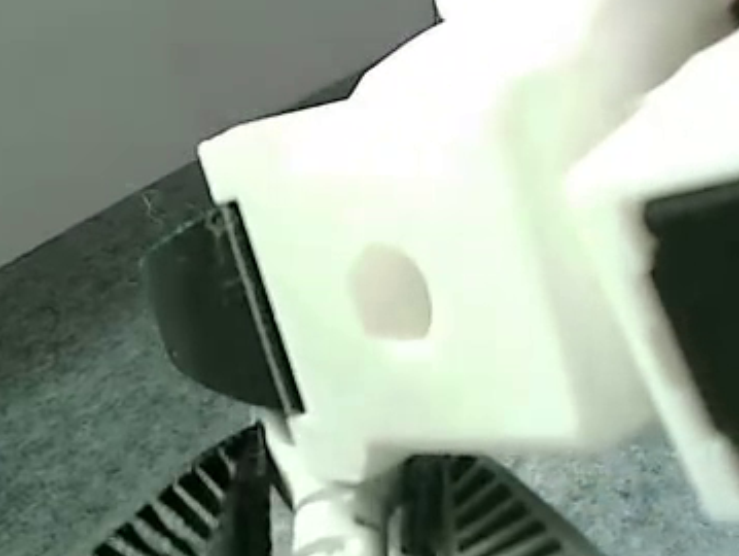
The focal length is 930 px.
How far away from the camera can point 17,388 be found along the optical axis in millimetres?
477

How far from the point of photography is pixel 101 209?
0.648 m

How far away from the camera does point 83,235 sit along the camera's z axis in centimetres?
66.4

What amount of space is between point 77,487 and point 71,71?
12.79 inches

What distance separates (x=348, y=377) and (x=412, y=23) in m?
0.705

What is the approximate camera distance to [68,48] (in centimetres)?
60.8

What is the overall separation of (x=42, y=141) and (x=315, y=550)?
1.818 feet

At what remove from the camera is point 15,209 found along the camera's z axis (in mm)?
611

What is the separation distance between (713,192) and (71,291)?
21.62 inches

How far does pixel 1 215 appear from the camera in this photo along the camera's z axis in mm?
605

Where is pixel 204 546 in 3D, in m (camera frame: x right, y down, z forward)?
(-0.018, 0.029, 0.100)

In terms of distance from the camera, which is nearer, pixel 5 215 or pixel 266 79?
pixel 5 215

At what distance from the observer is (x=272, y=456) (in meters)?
0.122

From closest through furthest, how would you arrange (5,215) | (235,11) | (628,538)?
1. (628,538)
2. (5,215)
3. (235,11)

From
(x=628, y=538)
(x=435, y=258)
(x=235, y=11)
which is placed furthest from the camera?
(x=235, y=11)

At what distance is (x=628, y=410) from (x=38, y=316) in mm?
515

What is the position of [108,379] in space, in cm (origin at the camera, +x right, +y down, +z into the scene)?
(-13.4, 5.2, 46.9)

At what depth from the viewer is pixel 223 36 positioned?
0.674m

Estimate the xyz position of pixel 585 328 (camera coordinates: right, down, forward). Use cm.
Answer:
(2.0, 0.5, 8.6)

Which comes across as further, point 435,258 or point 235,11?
point 235,11

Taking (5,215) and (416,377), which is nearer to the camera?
(416,377)

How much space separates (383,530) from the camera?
0.384 ft

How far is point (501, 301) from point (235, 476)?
0.045 m
